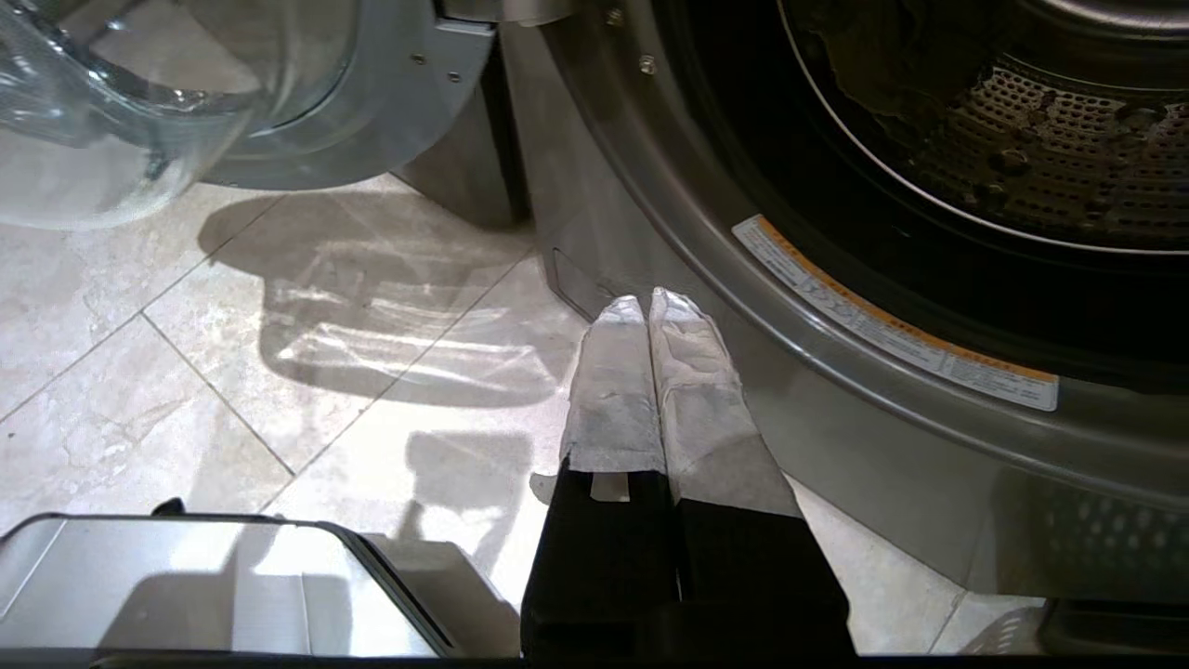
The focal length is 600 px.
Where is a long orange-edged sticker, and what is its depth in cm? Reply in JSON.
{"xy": [891, 335], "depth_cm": 42.7}
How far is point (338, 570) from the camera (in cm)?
44.5
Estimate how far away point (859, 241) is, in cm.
41.0
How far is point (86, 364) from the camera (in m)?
0.781
